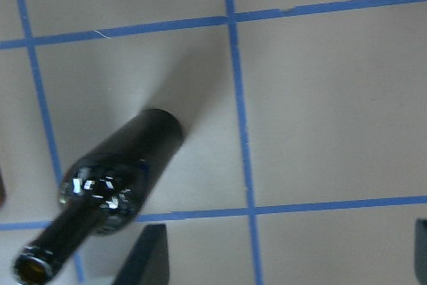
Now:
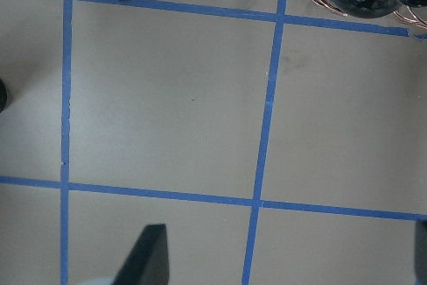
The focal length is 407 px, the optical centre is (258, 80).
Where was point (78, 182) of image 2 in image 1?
[264, 206]
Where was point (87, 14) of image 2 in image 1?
[253, 33]
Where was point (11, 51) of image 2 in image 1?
[182, 85]
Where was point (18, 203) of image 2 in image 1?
[208, 236]
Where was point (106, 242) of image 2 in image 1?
[300, 262]
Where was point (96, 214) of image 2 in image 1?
[287, 235]
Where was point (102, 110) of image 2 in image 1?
[280, 127]
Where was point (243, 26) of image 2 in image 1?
[418, 10]
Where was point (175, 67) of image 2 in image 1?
[349, 69]
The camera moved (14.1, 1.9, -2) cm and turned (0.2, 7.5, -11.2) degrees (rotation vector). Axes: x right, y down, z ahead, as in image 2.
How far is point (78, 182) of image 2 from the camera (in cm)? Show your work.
In image 1: (264, 206)
Lens distortion: small
With the camera's turn undone = (264, 206) rotated by (-0.2, -7.5, 11.2) degrees = (186, 202)
Disparity in x = 186 - 78 = 108 px
Pixels from centre = 186 - 258 = -72 px
Depth = (focal length * move right - pixels from centre * move ahead) / disparity = (407 * 14.1 - (-72) * (-2)) / 108 = (5738.7 - 144) / 108 = 5594.7 / 108 = 51.8 cm
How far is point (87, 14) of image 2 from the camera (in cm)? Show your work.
In image 1: (253, 33)
Lens distortion: small
With the camera's turn undone = (253, 33) rotated by (-0.2, -7.5, 11.2) degrees = (209, 29)
Disparity in x = 209 - 87 = 122 px
Pixels from centre = 209 - 258 = -49 px
Depth = (focal length * move right - pixels from centre * move ahead) / disparity = (407 * 14.1 - (-49) * (-2)) / 122 = (5738.7 - 98) / 122 = 5640.7 / 122 = 46.2 cm
